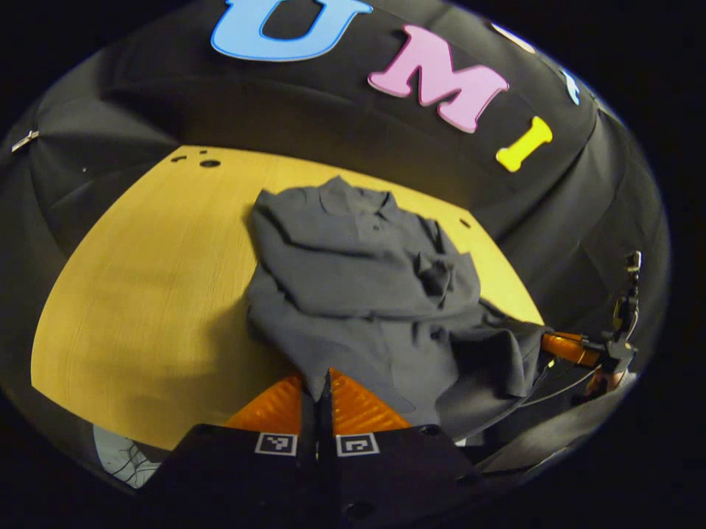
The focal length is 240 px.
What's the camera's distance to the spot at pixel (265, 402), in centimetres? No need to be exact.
In camera coordinates, the spot at pixel (265, 402) has a depth of 9 cm.
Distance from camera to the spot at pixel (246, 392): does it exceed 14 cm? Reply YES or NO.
YES
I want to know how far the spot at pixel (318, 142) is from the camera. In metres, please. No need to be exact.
The spot at pixel (318, 142) lies at roughly 0.57 m from the camera.
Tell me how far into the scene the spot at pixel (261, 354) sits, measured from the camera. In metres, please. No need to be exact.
From the viewpoint of this photo, the spot at pixel (261, 354) is 0.23 m away.
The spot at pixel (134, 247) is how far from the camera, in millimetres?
Along the camera's viewing axis, the spot at pixel (134, 247) is 237 mm out.
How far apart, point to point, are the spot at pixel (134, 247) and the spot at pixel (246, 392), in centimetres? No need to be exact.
The distance of the spot at pixel (134, 247) from the spot at pixel (246, 392) is about 29 cm.
